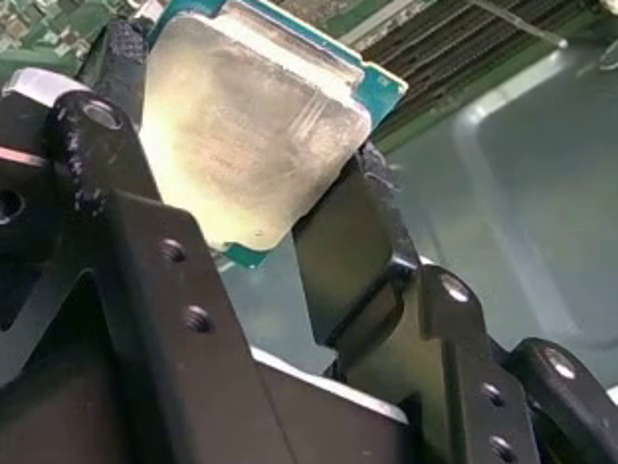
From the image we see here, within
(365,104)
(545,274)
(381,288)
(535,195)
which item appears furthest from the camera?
(535,195)

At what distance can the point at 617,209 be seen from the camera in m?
0.260

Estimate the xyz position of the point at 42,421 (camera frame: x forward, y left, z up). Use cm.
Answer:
(6.8, 2.4, -1.7)

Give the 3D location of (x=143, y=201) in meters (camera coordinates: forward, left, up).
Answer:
(0.092, 0.020, 0.004)

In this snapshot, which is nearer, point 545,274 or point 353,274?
point 353,274

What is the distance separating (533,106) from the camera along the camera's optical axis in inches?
12.35

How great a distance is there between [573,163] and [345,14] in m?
0.095

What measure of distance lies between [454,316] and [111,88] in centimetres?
6.2

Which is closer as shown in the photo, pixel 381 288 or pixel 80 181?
pixel 80 181

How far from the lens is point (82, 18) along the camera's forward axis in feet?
0.932

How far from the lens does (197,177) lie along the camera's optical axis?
0.146 meters

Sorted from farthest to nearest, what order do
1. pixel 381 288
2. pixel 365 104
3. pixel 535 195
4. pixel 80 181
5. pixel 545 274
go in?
1. pixel 535 195
2. pixel 545 274
3. pixel 365 104
4. pixel 381 288
5. pixel 80 181

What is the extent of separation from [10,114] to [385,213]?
6.4 cm

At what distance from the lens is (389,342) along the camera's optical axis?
119 millimetres

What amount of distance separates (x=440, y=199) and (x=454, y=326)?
196 millimetres

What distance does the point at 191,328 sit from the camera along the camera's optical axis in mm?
78

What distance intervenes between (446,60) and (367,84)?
171 millimetres

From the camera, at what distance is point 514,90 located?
1.059ft

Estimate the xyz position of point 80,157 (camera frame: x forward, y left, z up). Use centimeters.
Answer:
(9.7, 2.9, 0.9)

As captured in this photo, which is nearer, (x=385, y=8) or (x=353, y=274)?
(x=353, y=274)

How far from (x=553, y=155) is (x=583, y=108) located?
0.91 inches

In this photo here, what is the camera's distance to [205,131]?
14.2 cm

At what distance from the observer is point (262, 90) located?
0.141 metres
